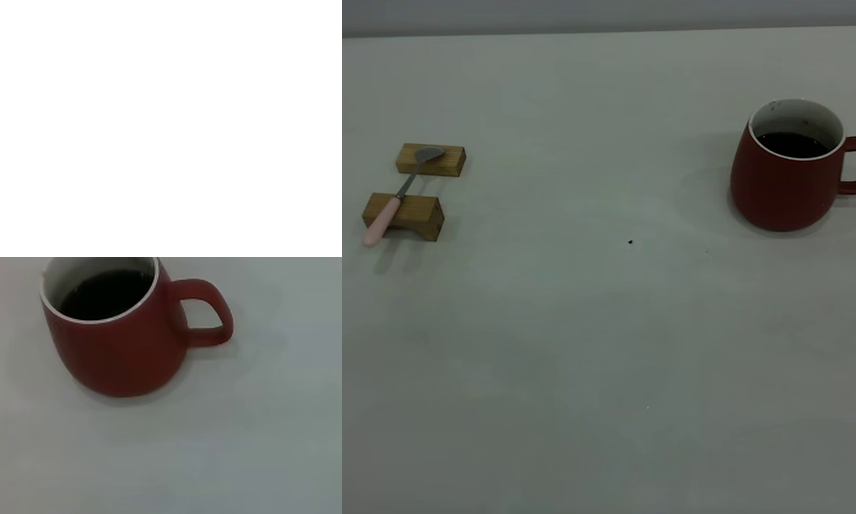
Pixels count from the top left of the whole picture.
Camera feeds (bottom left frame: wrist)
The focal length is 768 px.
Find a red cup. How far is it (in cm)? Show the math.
Pixel: (122, 328)
Opposite edges: (58, 354), (170, 277)
Size in pixels = sqrt((170 - 58)^2 + (354 - 277)^2) = 136 px
Real size ≈ 9.3 cm
Distance = focal length * real size / size in pixels = 768 * 9.3 / 136 = 52.5 cm
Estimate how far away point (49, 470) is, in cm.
54.8
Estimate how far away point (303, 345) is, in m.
0.597
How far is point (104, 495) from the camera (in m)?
0.537
